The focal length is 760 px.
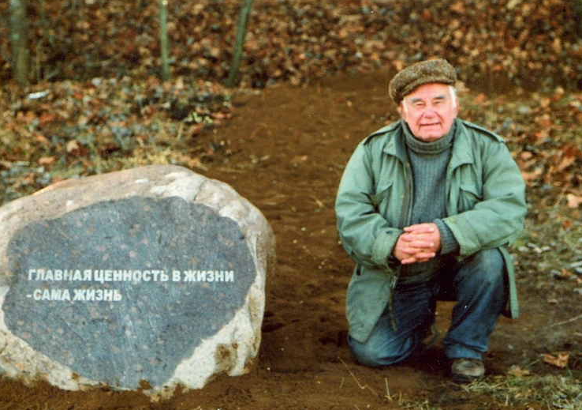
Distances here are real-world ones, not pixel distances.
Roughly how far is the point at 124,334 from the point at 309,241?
2.38m

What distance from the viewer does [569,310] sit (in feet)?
17.3

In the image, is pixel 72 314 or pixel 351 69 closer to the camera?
pixel 72 314

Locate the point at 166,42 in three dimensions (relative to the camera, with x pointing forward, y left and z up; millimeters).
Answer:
(10061, 1651, 2159)

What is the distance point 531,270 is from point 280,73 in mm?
6103

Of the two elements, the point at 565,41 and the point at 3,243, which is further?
the point at 565,41

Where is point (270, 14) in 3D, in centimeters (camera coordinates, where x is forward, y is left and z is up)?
(1375, 38, 345)

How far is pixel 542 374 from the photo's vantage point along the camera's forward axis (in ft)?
14.4

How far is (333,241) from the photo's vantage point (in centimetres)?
615

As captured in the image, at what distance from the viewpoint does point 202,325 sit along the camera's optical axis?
4.01m

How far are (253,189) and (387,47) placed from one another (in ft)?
20.1

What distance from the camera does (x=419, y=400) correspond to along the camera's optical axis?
392 cm

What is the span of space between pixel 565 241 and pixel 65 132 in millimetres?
5155

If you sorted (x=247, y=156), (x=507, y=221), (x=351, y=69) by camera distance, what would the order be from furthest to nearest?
(x=351, y=69)
(x=247, y=156)
(x=507, y=221)

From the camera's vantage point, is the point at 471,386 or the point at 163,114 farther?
the point at 163,114

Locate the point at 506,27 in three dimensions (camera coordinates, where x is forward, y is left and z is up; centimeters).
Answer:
(1242, -354, 291)

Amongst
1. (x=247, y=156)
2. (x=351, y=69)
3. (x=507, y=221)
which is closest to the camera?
(x=507, y=221)

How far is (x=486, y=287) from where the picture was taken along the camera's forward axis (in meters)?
4.04

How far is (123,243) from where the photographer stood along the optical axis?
4143 mm

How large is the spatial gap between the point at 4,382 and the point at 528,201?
4.81 metres

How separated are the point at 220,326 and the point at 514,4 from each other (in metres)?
10.7

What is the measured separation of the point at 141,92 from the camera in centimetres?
934

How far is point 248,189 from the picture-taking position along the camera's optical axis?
7018mm
